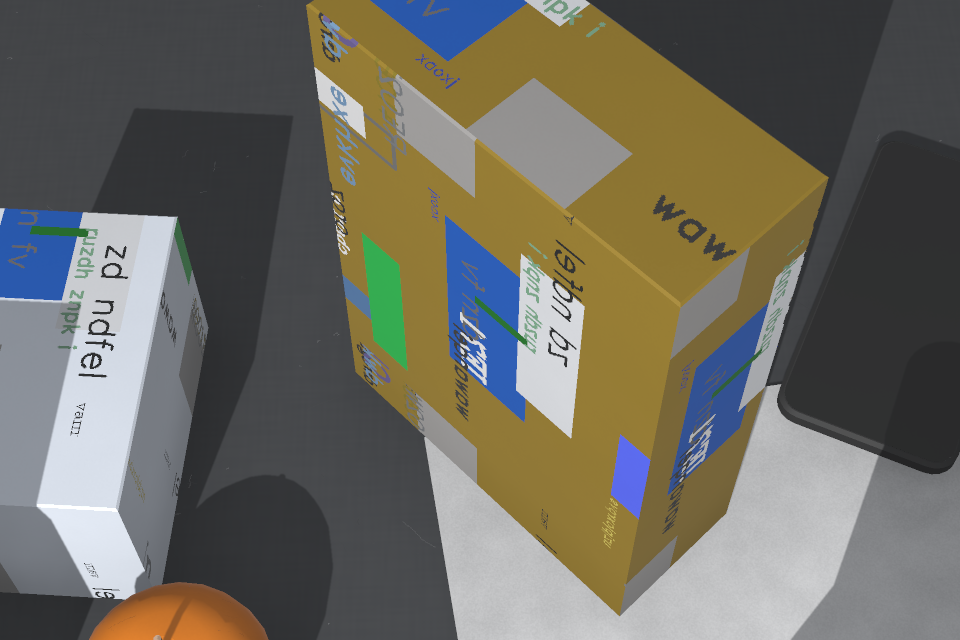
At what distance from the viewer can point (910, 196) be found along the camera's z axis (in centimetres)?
67.4

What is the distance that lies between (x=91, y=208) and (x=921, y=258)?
35.3 centimetres

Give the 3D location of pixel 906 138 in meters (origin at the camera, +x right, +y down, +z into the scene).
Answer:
(0.190, -0.081, 0.704)

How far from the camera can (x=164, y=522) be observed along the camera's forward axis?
0.590 m

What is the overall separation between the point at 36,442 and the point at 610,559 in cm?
20.1

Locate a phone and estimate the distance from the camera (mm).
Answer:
(889,319), 641 mm

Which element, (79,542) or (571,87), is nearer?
(571,87)

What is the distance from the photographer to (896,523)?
0.602 meters

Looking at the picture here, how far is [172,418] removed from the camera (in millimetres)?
594

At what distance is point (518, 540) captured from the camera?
0.599 meters

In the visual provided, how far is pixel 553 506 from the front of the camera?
0.562 metres

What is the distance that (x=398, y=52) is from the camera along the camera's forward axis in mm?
448

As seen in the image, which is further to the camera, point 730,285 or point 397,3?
point 397,3

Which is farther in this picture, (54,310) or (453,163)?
(54,310)

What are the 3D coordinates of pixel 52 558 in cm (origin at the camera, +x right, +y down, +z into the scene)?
(-15.1, 8.4, 55.9)

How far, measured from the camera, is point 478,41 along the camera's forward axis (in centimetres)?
45.0

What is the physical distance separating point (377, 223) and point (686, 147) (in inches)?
5.09

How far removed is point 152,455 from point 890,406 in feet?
0.931
